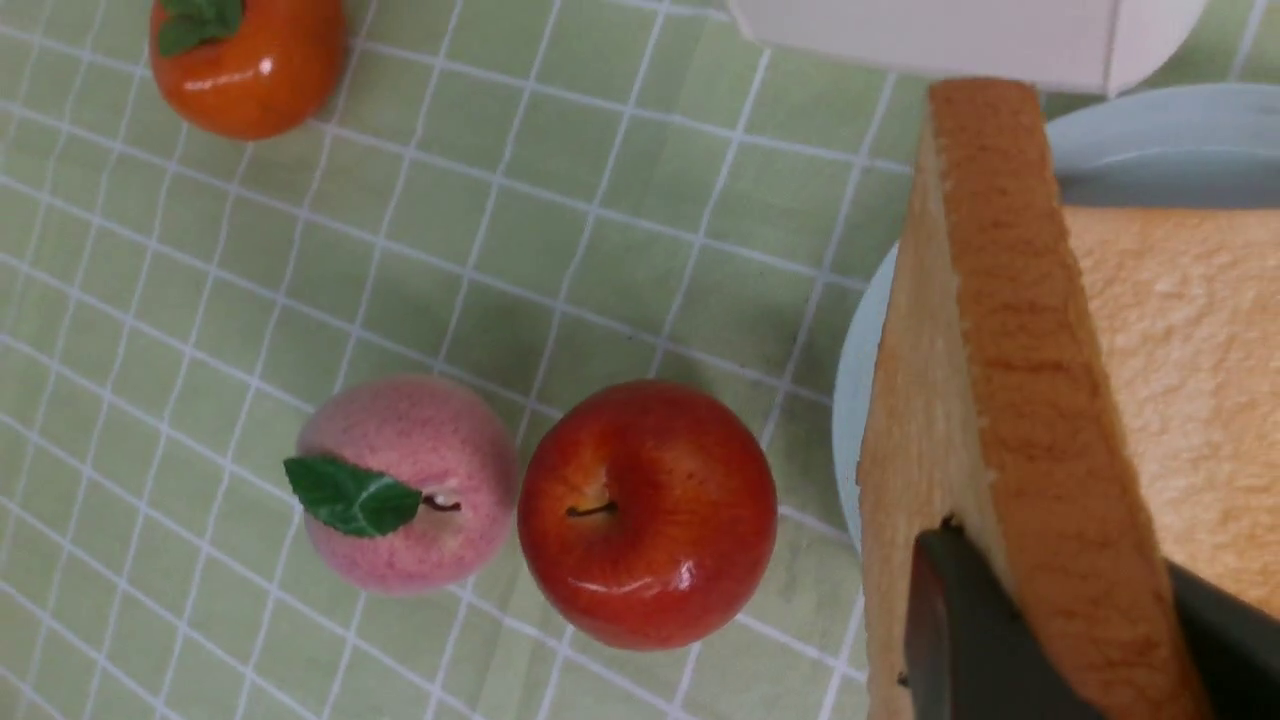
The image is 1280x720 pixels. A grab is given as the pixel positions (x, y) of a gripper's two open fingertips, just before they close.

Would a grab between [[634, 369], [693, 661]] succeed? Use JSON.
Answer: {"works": true}

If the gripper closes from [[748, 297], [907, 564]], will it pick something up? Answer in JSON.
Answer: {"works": false, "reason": "misses"}

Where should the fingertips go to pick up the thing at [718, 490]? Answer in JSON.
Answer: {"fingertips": [[645, 366], [670, 662]]}

